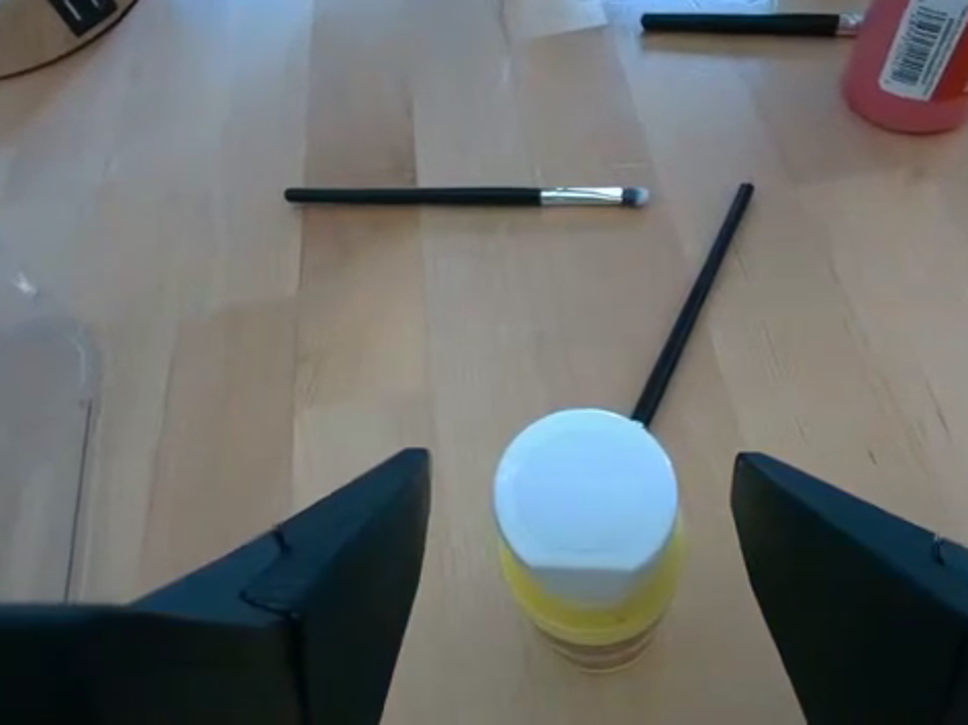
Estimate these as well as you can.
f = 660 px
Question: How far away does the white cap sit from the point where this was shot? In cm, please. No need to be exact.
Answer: 9 cm

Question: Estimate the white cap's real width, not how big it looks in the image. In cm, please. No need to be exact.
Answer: 3 cm

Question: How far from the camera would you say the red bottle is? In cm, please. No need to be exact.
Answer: 21 cm

